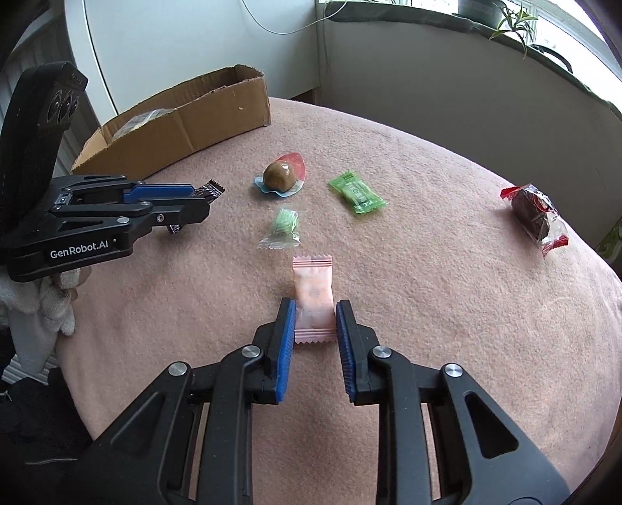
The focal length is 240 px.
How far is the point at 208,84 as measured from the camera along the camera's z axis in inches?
11.99

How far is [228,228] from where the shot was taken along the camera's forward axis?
0.561ft

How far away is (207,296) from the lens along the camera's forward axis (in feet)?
0.453

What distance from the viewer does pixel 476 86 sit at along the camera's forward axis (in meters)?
0.392

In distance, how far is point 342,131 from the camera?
243 mm

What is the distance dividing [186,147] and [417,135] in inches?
25.09

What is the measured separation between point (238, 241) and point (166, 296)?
65 mm

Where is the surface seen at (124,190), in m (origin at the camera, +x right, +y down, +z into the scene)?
(-0.141, -0.041, 0.136)

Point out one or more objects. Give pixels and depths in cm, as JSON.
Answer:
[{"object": "black sweet", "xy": [212, 190], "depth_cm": 16.6}, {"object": "pale pink packet", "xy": [313, 288], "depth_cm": 12.9}]

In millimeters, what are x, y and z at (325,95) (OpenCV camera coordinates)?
(46, -523, 717)

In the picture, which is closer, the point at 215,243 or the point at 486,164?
the point at 215,243

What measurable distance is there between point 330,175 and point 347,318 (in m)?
0.134

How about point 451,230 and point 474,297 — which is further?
point 451,230

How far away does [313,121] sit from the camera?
0.848ft

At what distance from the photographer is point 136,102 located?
11.96 inches

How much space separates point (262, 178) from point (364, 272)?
0.363 feet

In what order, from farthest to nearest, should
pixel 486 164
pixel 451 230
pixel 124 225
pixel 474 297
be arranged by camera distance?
1. pixel 486 164
2. pixel 451 230
3. pixel 474 297
4. pixel 124 225

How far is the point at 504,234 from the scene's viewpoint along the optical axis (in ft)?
0.501
